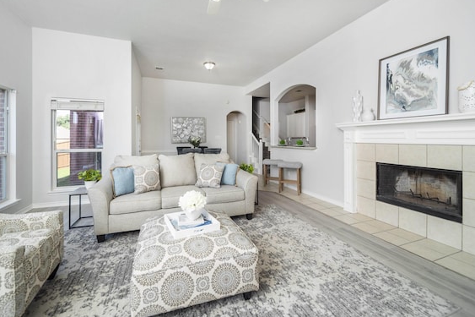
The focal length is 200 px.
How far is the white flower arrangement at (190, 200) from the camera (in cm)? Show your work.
Edges: (178, 201), (206, 201)
Actual size ≈ 23.9 cm
Apparent size = 206 - 178 = 28 px
Depth = focal length * actual size / apparent size = 200 * 23.9 / 28 = 170.7 cm
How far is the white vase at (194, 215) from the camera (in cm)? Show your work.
Edges: (184, 212), (202, 210)
Actual size ≈ 16.0 cm
Apparent size = sqrt((202 - 184)^2 + (212 - 210)^2) = 18 px
Depth = focal length * actual size / apparent size = 200 * 16.0 / 18 = 177.8 cm
